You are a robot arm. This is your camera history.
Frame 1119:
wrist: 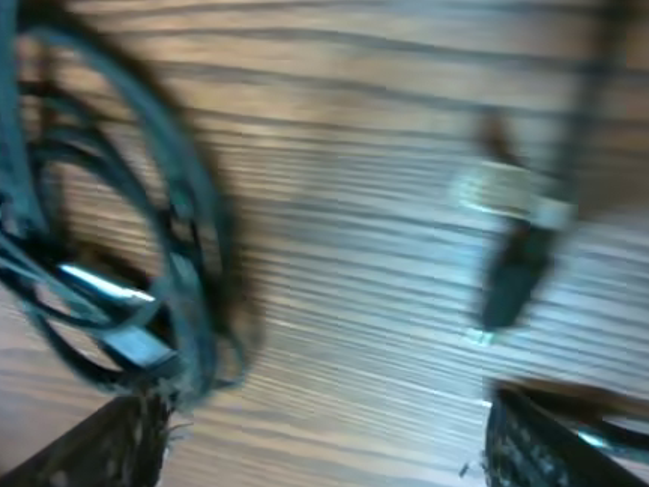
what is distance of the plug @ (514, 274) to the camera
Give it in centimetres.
11.1
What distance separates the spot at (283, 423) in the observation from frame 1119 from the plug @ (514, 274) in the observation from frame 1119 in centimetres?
11.1
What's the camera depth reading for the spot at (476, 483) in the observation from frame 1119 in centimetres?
16.0
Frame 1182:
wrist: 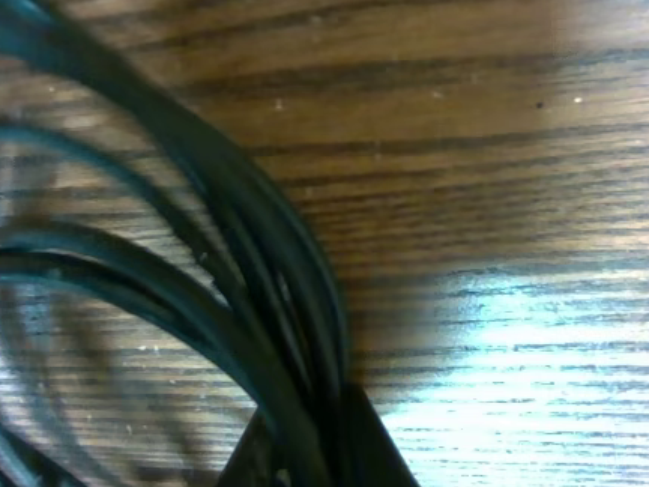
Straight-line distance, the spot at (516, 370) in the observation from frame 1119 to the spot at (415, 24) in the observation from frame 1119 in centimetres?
9.0
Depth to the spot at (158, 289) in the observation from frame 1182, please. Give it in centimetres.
8.8
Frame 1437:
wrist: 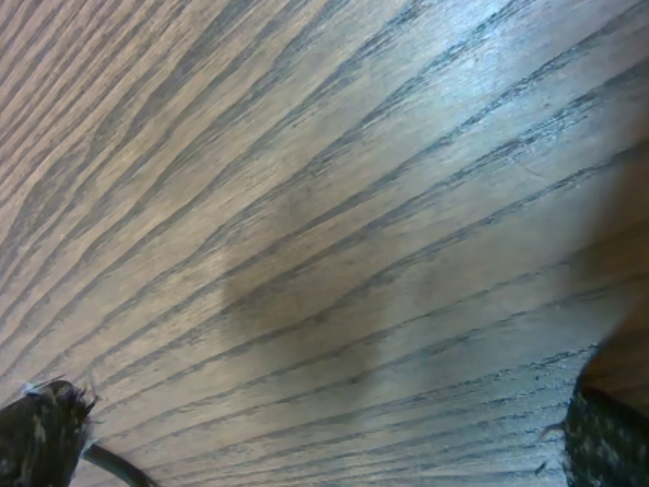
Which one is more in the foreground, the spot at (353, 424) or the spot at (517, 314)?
spot at (517, 314)
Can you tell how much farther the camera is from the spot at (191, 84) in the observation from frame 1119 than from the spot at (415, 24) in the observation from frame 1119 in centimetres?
2.6
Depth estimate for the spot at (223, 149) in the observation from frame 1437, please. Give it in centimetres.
11.9
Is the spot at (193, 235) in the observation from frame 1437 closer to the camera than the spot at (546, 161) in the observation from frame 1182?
no
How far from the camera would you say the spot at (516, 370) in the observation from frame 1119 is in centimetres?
12.8
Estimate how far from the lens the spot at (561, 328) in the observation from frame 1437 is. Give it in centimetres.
9.3
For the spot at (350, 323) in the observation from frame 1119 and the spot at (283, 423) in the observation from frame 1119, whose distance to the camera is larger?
spot at (283, 423) in the observation from frame 1119
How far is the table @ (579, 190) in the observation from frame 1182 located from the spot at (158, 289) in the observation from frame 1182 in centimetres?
7.1
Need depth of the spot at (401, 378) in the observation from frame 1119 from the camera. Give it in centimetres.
14.5
